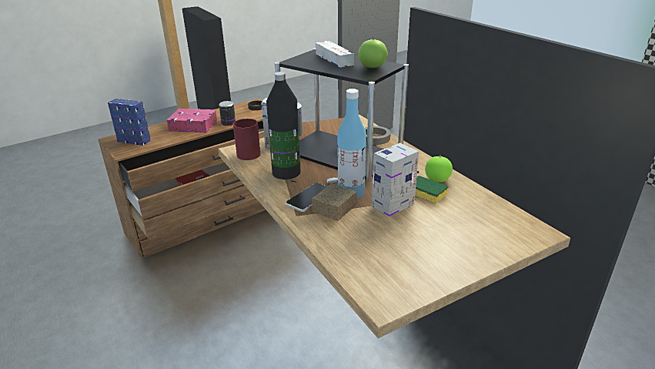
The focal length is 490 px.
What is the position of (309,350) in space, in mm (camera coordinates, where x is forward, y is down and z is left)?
(1948, 662, 71)

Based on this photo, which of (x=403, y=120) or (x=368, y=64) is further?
(x=403, y=120)

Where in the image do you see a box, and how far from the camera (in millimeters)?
(335, 54), 1426 millimeters

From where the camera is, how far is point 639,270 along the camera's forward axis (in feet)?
7.661

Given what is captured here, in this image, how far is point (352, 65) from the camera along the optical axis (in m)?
1.434

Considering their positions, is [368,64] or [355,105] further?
[368,64]

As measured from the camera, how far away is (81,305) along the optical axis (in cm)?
218.4

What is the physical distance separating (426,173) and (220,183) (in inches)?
47.83

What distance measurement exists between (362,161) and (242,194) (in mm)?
1249

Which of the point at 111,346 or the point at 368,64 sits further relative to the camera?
the point at 111,346

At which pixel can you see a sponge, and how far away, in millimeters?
(430, 189), 1345 millimeters

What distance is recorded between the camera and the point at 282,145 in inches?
55.40

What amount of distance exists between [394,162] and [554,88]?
0.552 meters

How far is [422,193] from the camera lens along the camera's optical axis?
4.434 ft

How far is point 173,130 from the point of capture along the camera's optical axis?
8.027ft

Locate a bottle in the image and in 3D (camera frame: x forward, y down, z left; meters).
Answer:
[283, 129], at (1.383, -0.155, 0.124)

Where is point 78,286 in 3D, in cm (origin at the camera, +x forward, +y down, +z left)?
(229.1, 48.2, 117.3)

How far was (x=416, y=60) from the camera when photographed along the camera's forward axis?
1867mm

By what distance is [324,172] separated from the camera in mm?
1500

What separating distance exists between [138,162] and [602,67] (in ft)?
6.582
